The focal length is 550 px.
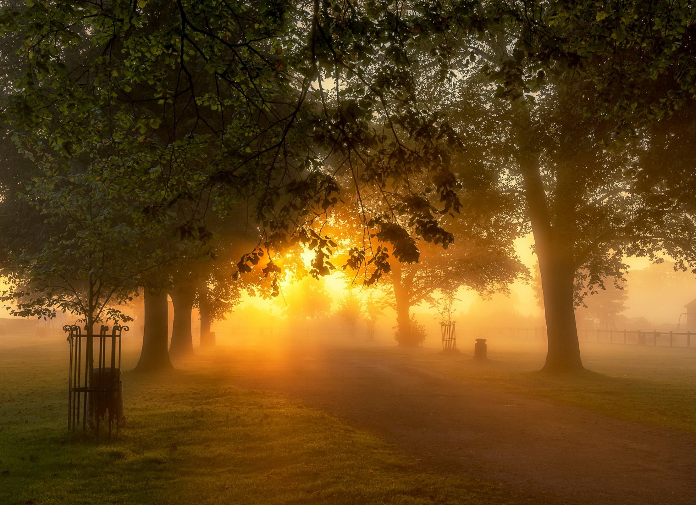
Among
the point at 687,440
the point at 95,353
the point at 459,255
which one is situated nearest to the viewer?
the point at 687,440

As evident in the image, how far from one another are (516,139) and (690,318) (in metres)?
77.8

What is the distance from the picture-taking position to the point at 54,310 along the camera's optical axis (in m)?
12.7

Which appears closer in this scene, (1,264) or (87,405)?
(87,405)

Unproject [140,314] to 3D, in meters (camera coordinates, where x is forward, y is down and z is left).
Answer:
(73.50, 8.37, 27.72)

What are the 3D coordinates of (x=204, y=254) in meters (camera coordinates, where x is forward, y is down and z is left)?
(6.99, 0.03, 1.82)

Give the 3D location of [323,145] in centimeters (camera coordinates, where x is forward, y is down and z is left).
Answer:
(658, -129, 29)

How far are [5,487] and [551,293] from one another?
1966 cm

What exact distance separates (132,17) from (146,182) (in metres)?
2.59

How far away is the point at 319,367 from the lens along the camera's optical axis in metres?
24.9

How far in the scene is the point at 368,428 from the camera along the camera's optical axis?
10.9m

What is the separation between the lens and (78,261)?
17688 millimetres

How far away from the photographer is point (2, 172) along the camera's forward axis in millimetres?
21656

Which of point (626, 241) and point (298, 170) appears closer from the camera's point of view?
point (298, 170)

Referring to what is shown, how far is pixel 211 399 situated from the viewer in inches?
573

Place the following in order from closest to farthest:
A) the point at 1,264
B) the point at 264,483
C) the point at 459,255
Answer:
the point at 264,483
the point at 1,264
the point at 459,255

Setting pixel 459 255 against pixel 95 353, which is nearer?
pixel 95 353

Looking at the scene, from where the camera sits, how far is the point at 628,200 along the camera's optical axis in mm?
26953

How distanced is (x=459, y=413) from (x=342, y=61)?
914 centimetres

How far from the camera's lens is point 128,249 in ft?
36.8

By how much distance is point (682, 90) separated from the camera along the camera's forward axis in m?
8.37

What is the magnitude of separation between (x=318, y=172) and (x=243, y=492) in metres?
4.00

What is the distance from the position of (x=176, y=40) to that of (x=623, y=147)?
11546 mm
